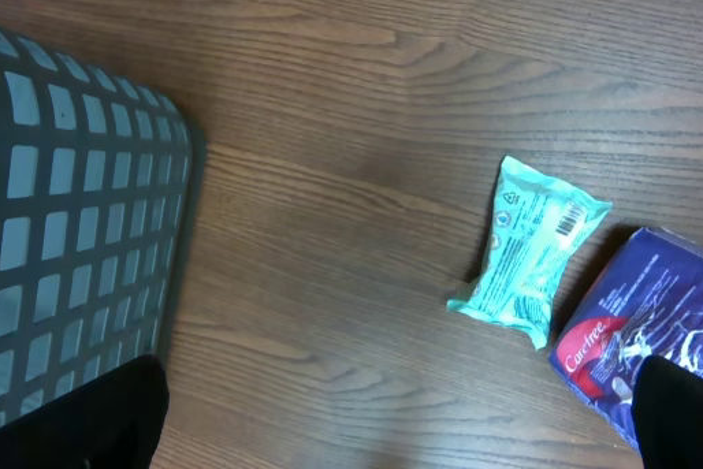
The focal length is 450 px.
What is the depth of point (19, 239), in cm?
21.5
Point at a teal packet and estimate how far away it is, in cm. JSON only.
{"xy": [549, 215], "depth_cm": 32.6}
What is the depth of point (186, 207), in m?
0.39
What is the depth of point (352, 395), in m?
0.40
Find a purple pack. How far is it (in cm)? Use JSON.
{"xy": [680, 305], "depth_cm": 26.8}
